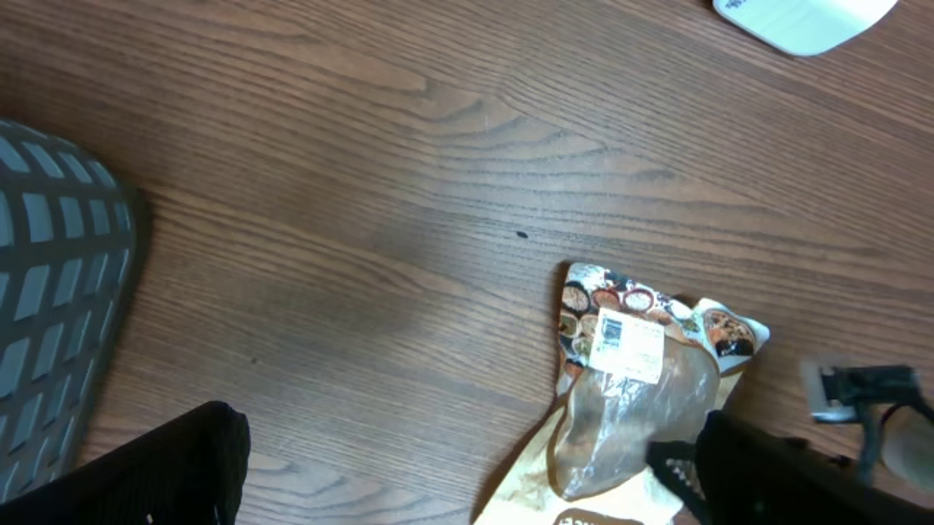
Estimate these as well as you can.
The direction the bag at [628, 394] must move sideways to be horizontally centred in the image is left.
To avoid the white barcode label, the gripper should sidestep left.
